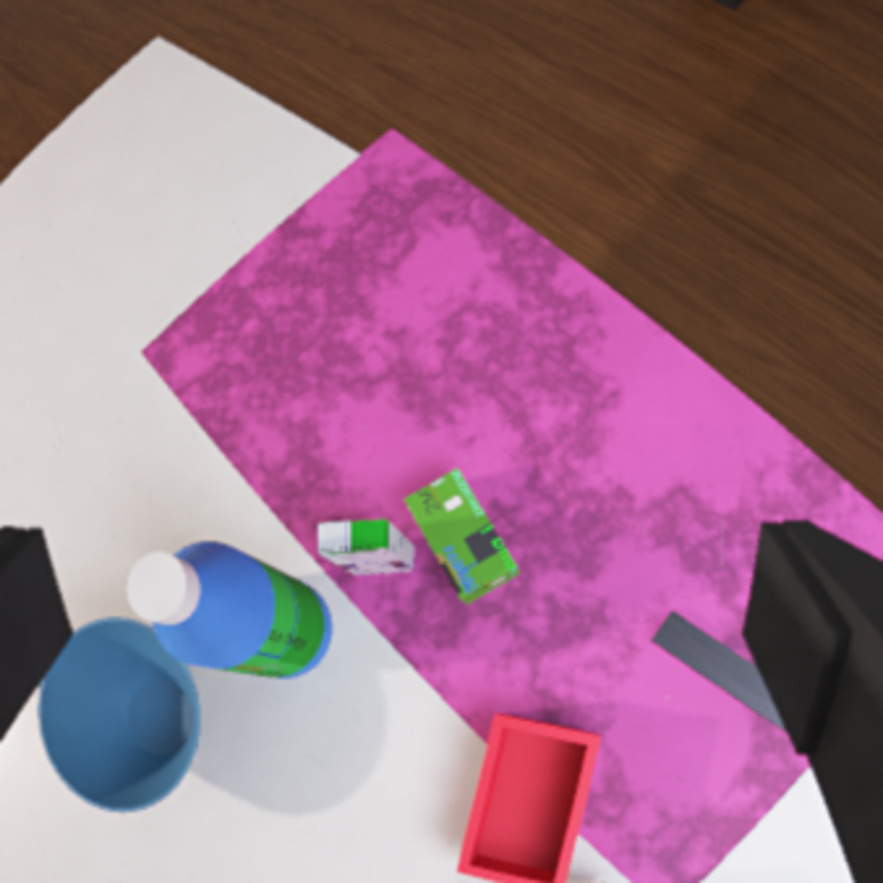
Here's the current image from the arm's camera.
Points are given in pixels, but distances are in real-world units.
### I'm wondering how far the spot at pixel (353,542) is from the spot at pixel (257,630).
71mm

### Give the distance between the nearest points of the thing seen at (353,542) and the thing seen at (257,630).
24mm

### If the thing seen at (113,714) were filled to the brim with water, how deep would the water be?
54mm

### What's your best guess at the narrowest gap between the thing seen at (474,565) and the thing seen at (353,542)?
10mm

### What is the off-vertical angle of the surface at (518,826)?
90°

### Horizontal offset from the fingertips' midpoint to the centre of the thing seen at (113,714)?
239mm

